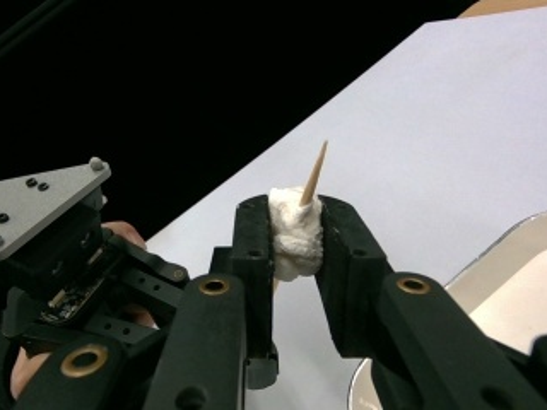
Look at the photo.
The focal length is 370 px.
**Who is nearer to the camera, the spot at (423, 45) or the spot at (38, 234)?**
spot at (38, 234)

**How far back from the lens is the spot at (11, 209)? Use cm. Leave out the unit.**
13.5

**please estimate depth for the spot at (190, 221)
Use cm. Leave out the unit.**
45.6

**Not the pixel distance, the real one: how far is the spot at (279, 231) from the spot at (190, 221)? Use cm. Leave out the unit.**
36.9

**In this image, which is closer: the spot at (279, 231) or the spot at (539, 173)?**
spot at (279, 231)

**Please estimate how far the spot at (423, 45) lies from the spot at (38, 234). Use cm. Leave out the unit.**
47.3

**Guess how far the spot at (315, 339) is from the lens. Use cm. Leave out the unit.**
22.5

